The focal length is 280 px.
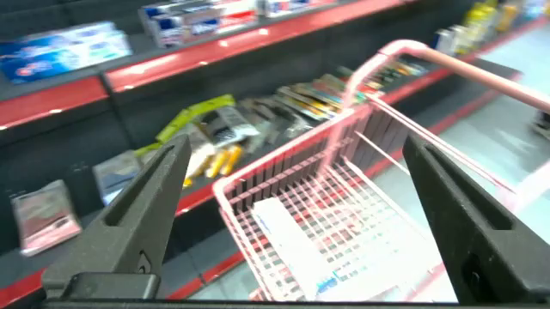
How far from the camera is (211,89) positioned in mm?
1010

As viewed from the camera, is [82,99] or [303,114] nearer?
[82,99]

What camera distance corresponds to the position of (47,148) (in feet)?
2.646

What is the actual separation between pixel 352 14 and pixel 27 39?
76.7 cm

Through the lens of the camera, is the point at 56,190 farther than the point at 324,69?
No

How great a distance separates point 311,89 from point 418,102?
2.864 ft

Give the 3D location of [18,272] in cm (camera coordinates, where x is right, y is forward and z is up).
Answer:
(-65.3, 71.7, -29.8)

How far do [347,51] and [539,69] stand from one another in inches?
73.13

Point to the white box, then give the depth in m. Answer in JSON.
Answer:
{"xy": [296, 245], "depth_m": 0.567}

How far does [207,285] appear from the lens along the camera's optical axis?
114.2 cm

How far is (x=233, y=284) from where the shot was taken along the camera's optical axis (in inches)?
45.59

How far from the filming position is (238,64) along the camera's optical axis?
101.2cm

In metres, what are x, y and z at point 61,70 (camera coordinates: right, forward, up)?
(-0.394, 0.517, 0.159)

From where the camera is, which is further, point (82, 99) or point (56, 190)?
point (56, 190)

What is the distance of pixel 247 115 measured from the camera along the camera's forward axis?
99.9cm

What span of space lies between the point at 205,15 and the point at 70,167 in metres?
0.665

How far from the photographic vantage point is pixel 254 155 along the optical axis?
92.5cm

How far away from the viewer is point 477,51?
1451 millimetres
